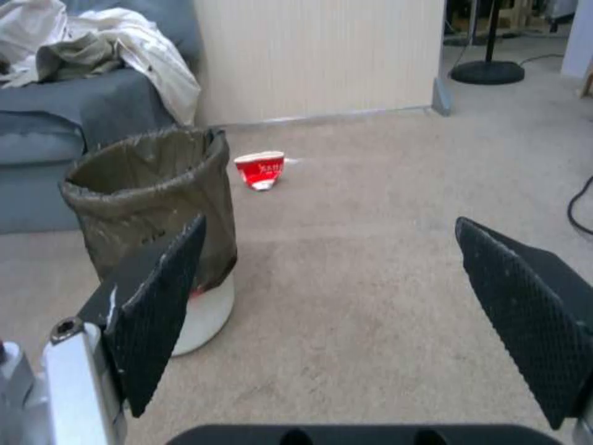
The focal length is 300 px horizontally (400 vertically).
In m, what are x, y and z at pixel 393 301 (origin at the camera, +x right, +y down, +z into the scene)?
(0.177, 0.106, 0.563)

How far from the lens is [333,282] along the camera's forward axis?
0.619 m

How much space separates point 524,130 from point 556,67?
44.12 inches

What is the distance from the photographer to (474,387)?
16.83 inches

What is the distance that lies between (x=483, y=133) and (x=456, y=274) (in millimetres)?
753

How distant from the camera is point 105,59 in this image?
1038mm

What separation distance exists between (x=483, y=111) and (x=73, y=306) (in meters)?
1.559

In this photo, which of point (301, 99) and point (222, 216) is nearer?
point (222, 216)

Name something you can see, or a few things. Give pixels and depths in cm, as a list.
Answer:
- trash can (155, 204): 38.7 cm

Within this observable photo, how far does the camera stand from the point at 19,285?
702 millimetres

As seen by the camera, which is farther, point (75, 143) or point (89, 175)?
point (75, 143)

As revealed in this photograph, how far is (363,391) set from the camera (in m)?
0.439

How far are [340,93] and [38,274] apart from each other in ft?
4.037

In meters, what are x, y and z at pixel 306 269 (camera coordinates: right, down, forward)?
(0.020, 0.071, 0.655)

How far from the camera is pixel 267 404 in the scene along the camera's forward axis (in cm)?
43.8

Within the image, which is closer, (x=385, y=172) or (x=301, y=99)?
(x=385, y=172)

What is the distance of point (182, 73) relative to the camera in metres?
1.156

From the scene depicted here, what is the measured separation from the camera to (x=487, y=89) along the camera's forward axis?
1588 mm
